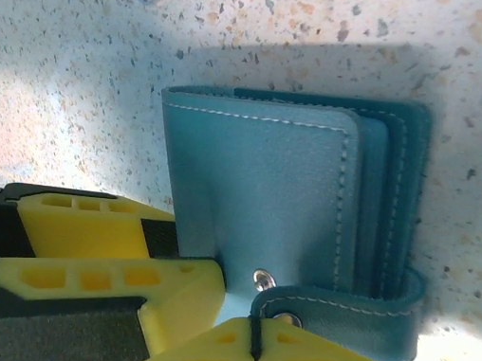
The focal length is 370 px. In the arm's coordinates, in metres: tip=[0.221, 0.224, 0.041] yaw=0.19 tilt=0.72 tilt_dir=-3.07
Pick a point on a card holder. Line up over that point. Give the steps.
Card holder: at (296, 187)
Spot straight below the gripper: (328, 279)
Offset right in the image ≈ -0.001 m
Offset up in the image ≈ 0.036 m
Image right, in the arm's axes = (cos(yaw), sin(yaw)) = (cos(0.19), sin(0.19)) = (0.982, 0.189)
Image up, in the arm's axes = (-sin(yaw), cos(yaw)) = (-0.189, 0.982)
Move = offset right · image right + offset up · image up = -0.001 · (0.982, 0.189) + 0.036 · (-0.189, 0.982) = (-0.008, 0.035) m
Target = tip + move = (0.221, 0.224) + (-0.008, 0.035) = (0.213, 0.259) m
Distance to move = √((-0.008)² + 0.035²) = 0.036 m
Lined up already (within 0.02 m)? 0.036 ≥ 0.02, so no
